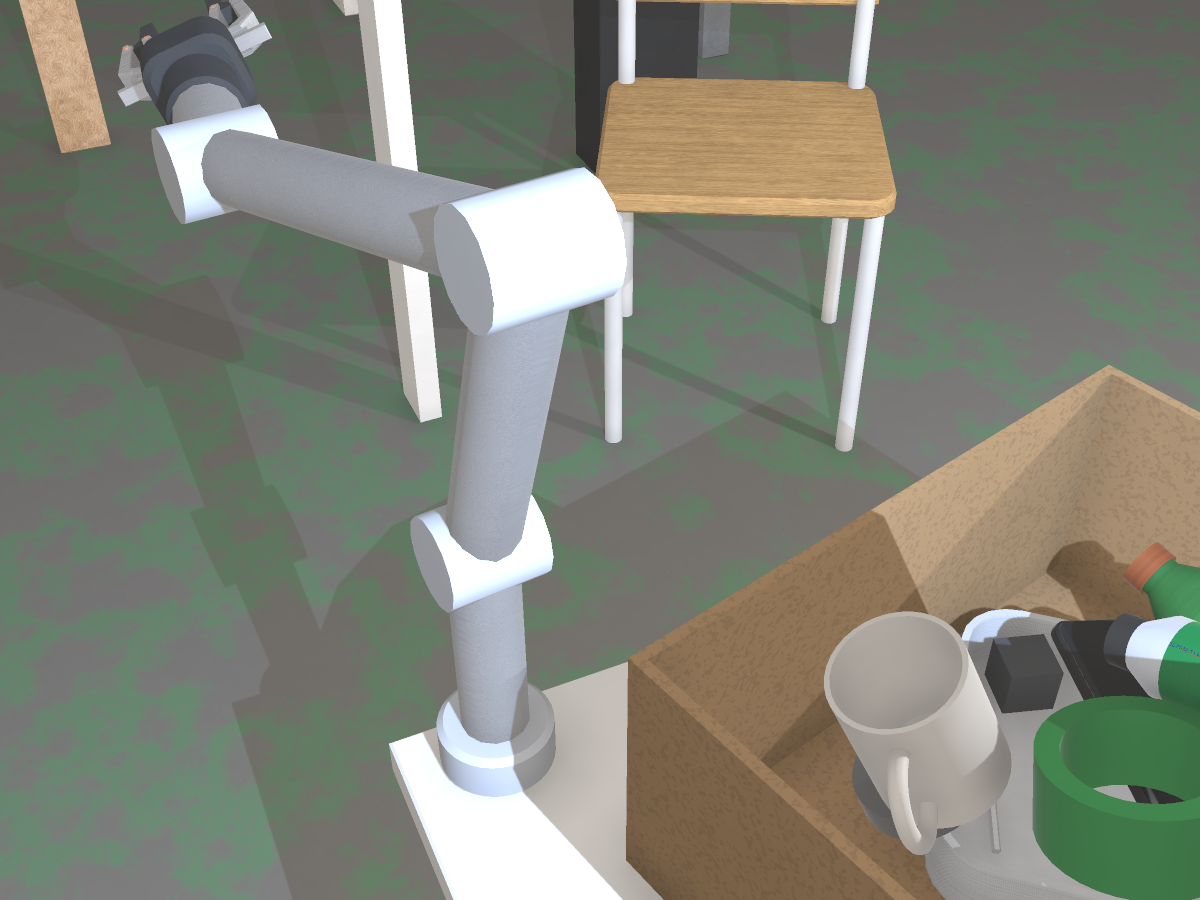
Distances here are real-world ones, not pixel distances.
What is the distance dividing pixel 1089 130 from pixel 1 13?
288.5cm

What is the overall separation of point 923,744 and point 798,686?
135 mm

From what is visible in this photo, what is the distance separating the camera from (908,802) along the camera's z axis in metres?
0.661

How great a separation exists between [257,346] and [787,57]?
1703 millimetres

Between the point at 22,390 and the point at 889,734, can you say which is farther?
the point at 22,390

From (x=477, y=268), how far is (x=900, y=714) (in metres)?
0.393

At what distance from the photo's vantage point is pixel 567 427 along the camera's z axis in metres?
2.287

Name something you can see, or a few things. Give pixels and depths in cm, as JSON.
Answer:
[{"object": "bottle", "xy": [1158, 655], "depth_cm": 70.8}, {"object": "block", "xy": [1023, 673], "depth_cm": 84.1}]

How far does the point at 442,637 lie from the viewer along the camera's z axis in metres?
1.913

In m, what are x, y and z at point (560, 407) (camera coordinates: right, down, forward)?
(-0.068, -0.073, 2.331)

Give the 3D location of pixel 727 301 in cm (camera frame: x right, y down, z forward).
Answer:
(24.2, -28.2, 258.9)

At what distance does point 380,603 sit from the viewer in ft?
6.451

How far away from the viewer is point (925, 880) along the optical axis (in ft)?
2.523

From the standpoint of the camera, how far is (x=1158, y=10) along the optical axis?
3722 millimetres

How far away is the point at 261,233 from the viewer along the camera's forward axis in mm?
2801

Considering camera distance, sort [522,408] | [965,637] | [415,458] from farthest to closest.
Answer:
[415,458] > [965,637] > [522,408]

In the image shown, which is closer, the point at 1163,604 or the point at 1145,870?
the point at 1145,870

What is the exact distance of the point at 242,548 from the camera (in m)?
2.059
